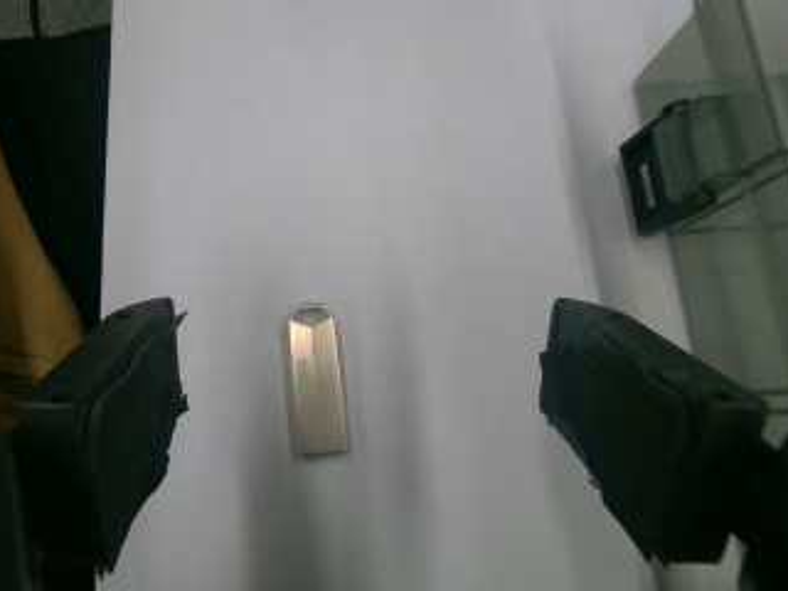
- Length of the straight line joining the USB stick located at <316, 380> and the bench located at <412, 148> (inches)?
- Approximately 2.8in
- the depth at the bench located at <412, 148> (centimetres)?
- Approximately 15.5cm
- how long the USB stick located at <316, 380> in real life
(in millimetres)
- Approximately 39mm
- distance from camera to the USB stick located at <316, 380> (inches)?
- Approximately 5.5in
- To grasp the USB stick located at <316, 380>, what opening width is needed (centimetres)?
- Approximately 1.3cm
